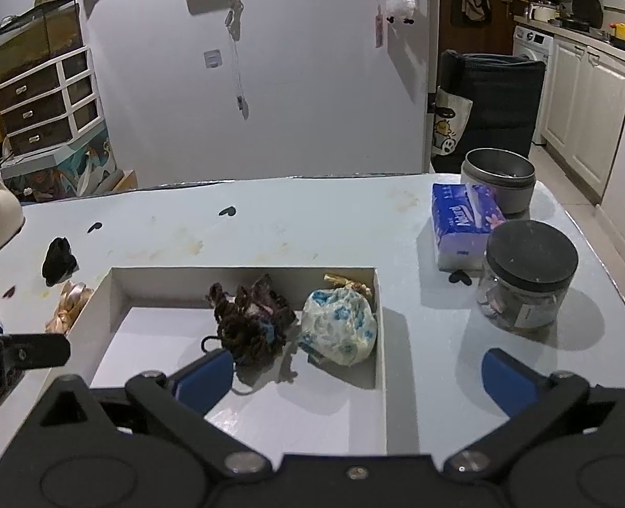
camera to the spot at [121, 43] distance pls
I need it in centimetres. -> about 104.1 cm
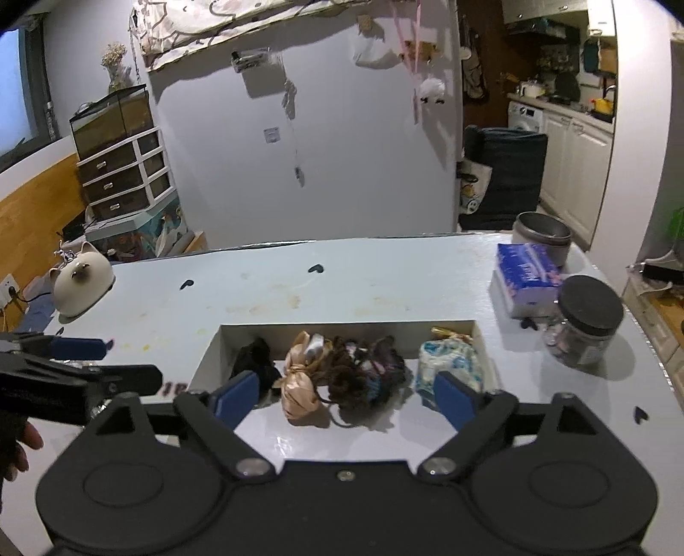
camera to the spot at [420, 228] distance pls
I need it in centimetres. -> about 124.7 cm
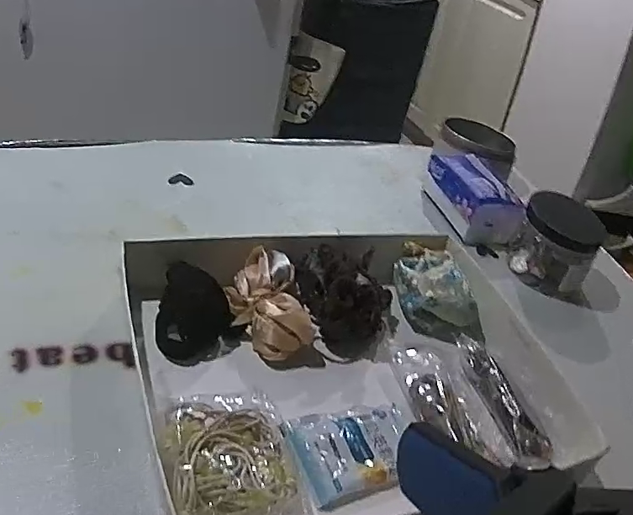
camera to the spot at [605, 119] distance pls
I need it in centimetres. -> about 182.3 cm
